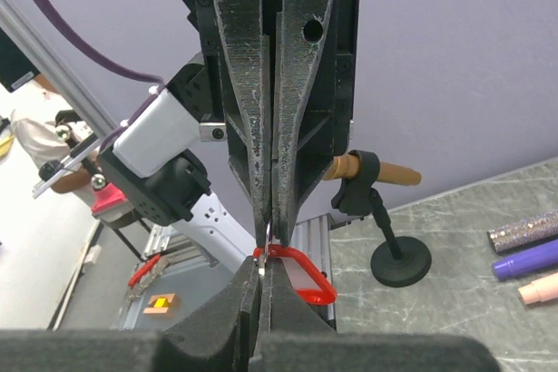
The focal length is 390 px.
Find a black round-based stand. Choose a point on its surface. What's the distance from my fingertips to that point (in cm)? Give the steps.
Where the fingertips would meet: pixel (264, 265), depth ~ 14.9 cm
Black round-based stand: pixel (398, 271), depth ~ 70.7 cm
Forward = object depth - fingertip depth = 70.7 - 14.9 = 55.8 cm
Right of the fingertips ~ 22.0 cm
Down from the fingertips ~ 8.1 cm
Total distance = sqrt(forward**2 + right**2 + down**2) = sqrt(55.8**2 + 22.0**2 + 8.1**2) = 60.5 cm
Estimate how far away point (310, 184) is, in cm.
17.8
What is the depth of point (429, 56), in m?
0.664
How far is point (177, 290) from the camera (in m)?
0.971
